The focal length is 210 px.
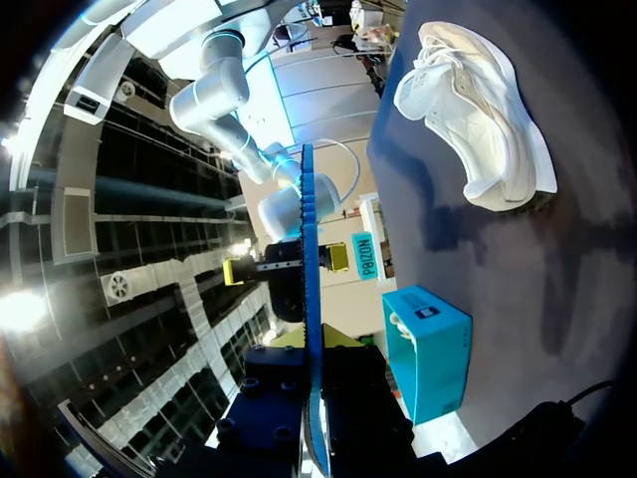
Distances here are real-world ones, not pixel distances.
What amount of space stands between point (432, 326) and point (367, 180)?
1984mm

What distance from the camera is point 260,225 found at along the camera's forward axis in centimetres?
231.6

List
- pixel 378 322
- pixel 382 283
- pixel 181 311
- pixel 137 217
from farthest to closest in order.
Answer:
pixel 181 311, pixel 137 217, pixel 378 322, pixel 382 283

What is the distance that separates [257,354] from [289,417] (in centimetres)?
3.4

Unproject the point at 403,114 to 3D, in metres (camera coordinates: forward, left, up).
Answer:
(0.183, -0.094, 0.141)

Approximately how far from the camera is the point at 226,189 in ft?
22.55

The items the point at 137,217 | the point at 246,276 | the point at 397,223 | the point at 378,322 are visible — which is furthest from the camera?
the point at 137,217

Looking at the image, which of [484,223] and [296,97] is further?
[296,97]

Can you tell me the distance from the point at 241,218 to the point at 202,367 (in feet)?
17.32

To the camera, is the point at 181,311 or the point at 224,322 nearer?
the point at 181,311

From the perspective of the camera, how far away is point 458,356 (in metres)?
0.34

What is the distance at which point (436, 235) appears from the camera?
479 mm

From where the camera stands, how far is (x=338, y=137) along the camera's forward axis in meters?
2.05

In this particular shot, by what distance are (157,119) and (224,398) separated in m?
8.20

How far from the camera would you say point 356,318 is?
2.61 metres

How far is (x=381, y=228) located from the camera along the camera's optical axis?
1.99 metres

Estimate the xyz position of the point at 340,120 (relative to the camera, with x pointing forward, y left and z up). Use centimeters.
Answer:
(200.6, -26.3, 134.0)

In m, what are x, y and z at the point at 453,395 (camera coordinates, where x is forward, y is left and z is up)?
(0.338, -0.342, -0.380)

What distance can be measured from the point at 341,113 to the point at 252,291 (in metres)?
6.64

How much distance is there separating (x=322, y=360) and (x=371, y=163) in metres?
1.03

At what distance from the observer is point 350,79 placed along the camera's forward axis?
6.485 feet

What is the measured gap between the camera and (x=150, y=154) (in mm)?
3879

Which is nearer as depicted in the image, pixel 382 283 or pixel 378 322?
pixel 382 283
